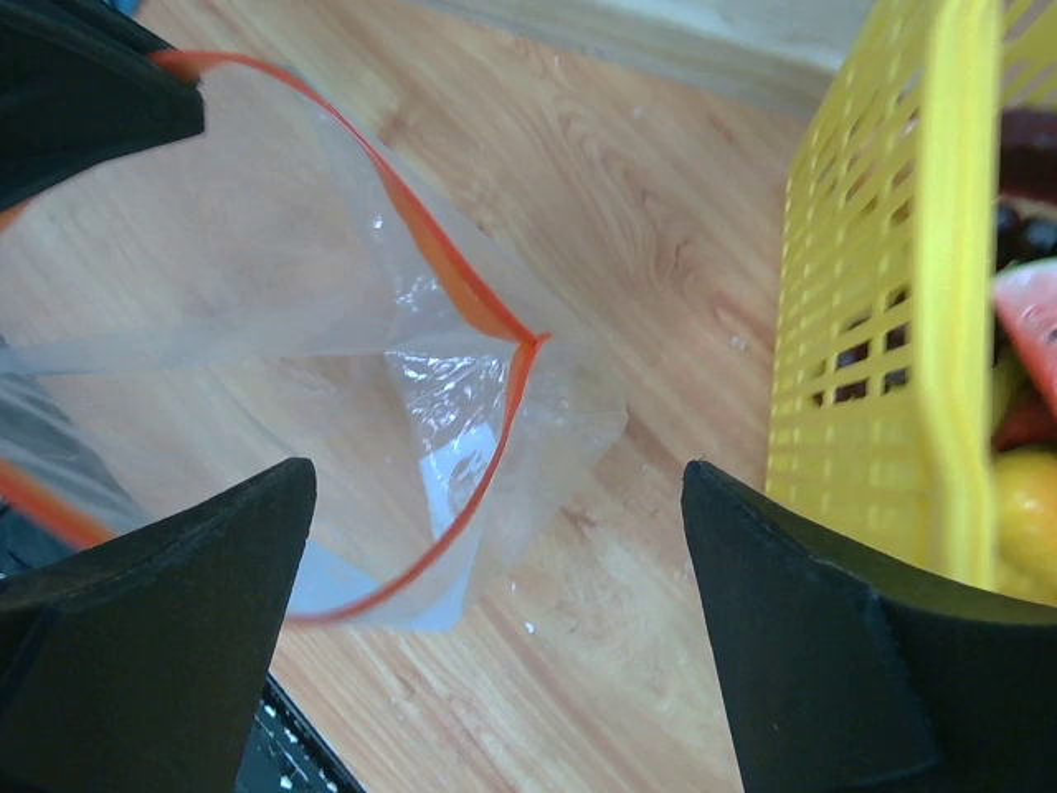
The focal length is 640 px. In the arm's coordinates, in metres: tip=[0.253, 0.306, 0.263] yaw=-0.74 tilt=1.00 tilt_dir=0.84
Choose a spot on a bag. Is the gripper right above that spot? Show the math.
Bag: pixel (248, 296)
Going straight down, the gripper lands at: (518, 478)
Gap right in the image: about -0.174 m
Gap up in the image: about 0.117 m
Image right, in the arm's axes = (cos(yaw), sin(yaw)) = (cos(-0.74), sin(-0.74)) = (0.738, -0.674)
Image up, in the arm's axes = (-sin(yaw), cos(yaw)) = (0.674, 0.738)
Move = gap right * image right + gap up * image up = -0.174 * (0.738, -0.674) + 0.117 * (0.674, 0.738) = (-0.050, 0.204) m
Goal = tip + move = (0.253, 0.306) + (-0.050, 0.204) = (0.203, 0.510) m
Distance to move = sqrt((-0.050)^2 + 0.204^2) = 0.210 m
Lined up (within 0.02 m)? 0.210 >= 0.02, so no
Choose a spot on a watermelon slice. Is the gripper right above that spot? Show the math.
Watermelon slice: pixel (1026, 289)
Going straight down, the gripper lands at: (518, 478)
Gap right in the image: about 0.255 m
Gap up in the image: about 0.092 m
Image right, in the arm's axes = (cos(yaw), sin(yaw)) = (cos(-0.74), sin(-0.74)) = (0.738, -0.674)
Image up, in the arm's axes = (-sin(yaw), cos(yaw)) = (0.674, 0.738)
Move = gap right * image right + gap up * image up = 0.255 * (0.738, -0.674) + 0.092 * (0.674, 0.738) = (0.250, -0.104) m
Goal = tip + move = (0.253, 0.306) + (0.250, -0.104) = (0.503, 0.202) m
Distance to move = sqrt(0.250^2 + (-0.104)^2) = 0.271 m
Lined up (within 0.02 m)? 0.271 >= 0.02, so no
